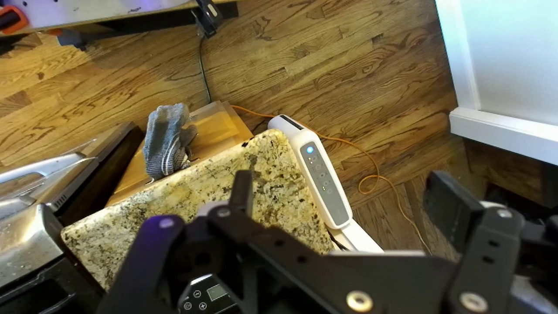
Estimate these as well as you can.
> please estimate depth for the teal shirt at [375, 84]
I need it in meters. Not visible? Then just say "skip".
skip
> Find the granite counter and give the pixel. Not visible? Then just say "skip".
[279, 182]
> So how far away from us is the surface at [511, 92] in this picture? I need it in meters.
1.50
